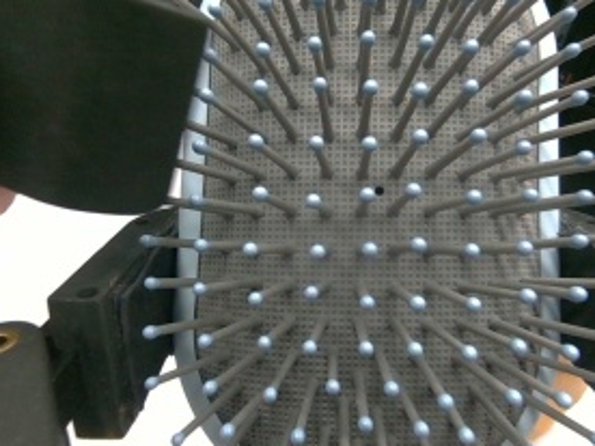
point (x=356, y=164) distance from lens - 0.09 meters
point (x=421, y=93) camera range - 0.08 meters
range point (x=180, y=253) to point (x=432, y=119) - 0.05 meters
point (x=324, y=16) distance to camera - 0.08 meters
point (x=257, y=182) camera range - 0.09 meters
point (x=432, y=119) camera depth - 0.09 meters
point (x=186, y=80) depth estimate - 0.06 meters
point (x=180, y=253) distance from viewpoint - 0.09 meters
